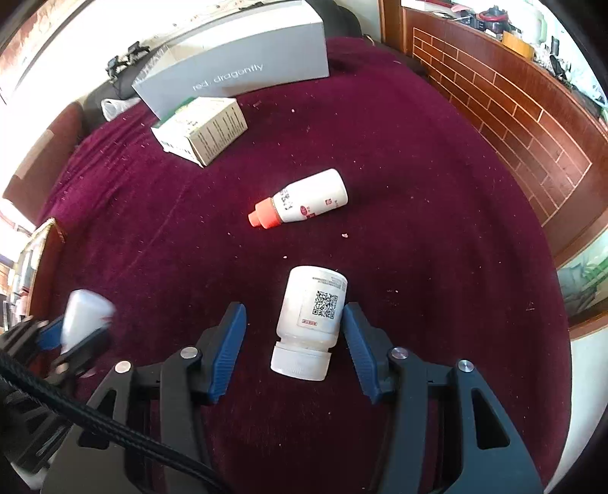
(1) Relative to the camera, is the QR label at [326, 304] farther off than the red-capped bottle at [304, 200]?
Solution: nope
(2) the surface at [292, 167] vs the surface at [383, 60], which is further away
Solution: surface at [383, 60]
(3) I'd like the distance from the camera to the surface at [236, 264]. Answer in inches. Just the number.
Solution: 6.0
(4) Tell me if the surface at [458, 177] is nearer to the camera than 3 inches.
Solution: nope
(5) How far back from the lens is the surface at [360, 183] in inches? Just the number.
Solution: 6.4
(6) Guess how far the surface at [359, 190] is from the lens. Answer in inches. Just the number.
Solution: 6.3
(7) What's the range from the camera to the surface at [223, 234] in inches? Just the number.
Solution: 6.5
